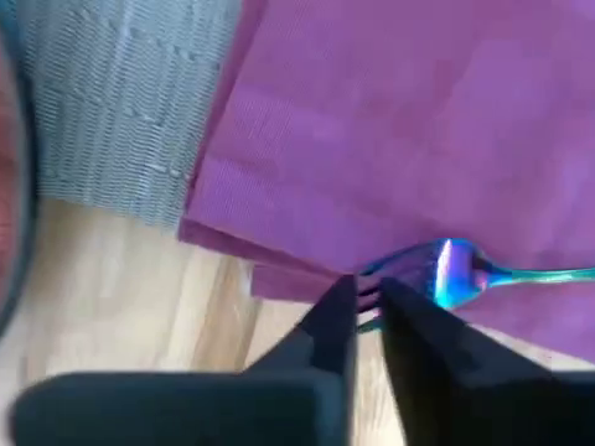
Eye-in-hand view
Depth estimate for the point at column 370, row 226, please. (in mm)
149 mm.
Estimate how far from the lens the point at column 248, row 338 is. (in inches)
6 in.
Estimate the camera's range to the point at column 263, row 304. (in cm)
16 cm.
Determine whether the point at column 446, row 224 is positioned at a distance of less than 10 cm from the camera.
No.
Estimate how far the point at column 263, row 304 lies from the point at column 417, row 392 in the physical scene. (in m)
0.09 m.
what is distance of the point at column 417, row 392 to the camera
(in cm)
8 cm.
